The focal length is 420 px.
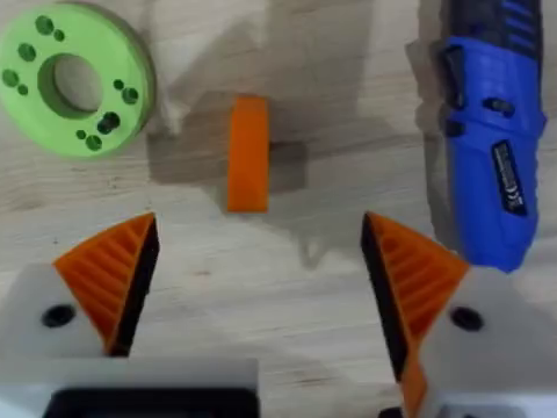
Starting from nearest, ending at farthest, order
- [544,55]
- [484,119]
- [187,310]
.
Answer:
[484,119] → [544,55] → [187,310]

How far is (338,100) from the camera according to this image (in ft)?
0.886

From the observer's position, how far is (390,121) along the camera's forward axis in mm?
277

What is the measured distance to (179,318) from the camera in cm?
33.9

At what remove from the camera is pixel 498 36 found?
0.733 ft

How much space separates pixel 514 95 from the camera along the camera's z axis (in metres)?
0.234

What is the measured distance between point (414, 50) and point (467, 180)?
8.4cm

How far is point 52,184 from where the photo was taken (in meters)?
0.285

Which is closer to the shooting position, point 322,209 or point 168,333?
point 322,209

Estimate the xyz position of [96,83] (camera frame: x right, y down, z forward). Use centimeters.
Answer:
(-11.2, -7.8, 25.5)

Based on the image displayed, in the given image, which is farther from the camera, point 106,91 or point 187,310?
point 187,310

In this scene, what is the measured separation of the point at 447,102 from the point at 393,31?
0.171 ft

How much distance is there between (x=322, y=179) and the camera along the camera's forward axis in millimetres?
292

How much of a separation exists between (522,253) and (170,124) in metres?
0.238

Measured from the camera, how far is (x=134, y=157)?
27.9 cm

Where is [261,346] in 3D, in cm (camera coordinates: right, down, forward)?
(-1.4, 11.5, 35.5)

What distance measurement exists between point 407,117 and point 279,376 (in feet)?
0.782

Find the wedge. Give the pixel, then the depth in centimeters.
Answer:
[248,155], 21.1 centimeters
